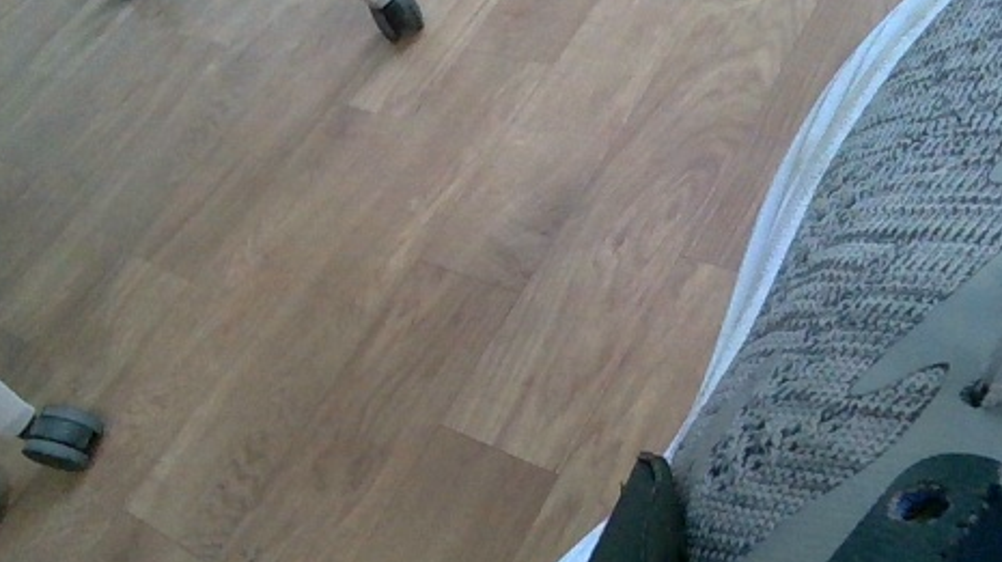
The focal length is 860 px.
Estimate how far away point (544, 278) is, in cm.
70.9
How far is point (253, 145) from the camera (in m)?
0.937
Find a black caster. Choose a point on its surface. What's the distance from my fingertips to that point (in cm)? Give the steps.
Where the fingertips would meet: pixel (675, 479), depth ~ 10.2 cm
Black caster: pixel (63, 436), depth ~ 76.1 cm
Forward = object depth - fingertip depth = 76.1 - 10.2 = 65.9 cm
Right of the fingertips ~ -48.8 cm
Down from the fingertips ~ 10.1 cm
Straight-line distance = sqrt(forward**2 + right**2 + down**2) = sqrt(65.9**2 + (-48.8)**2 + 10.1**2) = 82.6 cm
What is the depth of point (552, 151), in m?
0.790
